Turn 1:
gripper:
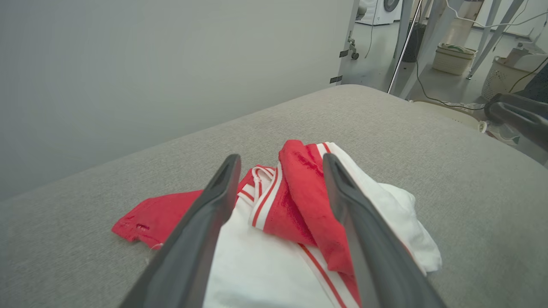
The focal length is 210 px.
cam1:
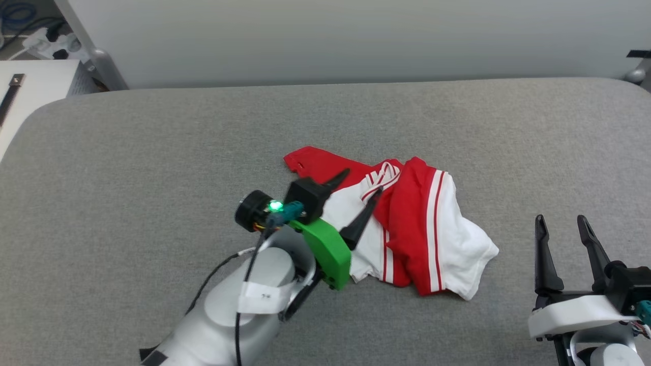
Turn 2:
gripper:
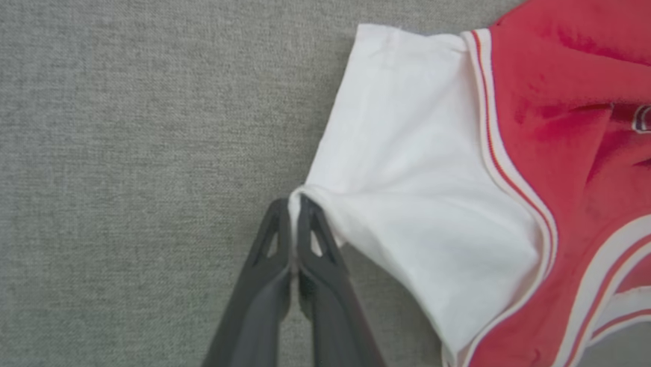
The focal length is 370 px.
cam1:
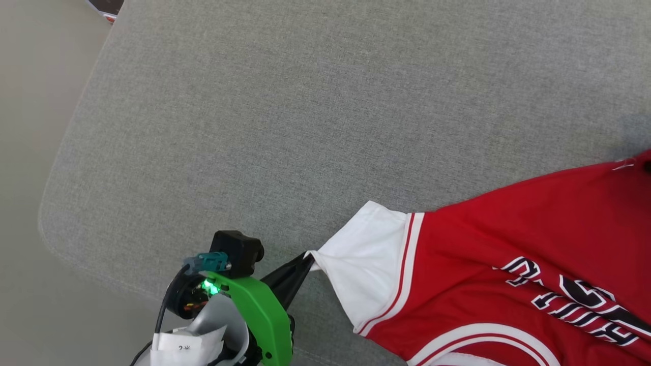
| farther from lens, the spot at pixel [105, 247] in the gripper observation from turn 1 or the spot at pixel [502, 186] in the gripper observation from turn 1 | The spot at pixel [502, 186] in the gripper observation from turn 1. |
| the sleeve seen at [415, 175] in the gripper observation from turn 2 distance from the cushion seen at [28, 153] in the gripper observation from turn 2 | 14.2 centimetres. |
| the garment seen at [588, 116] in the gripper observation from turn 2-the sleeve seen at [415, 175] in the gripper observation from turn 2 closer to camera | The sleeve. |
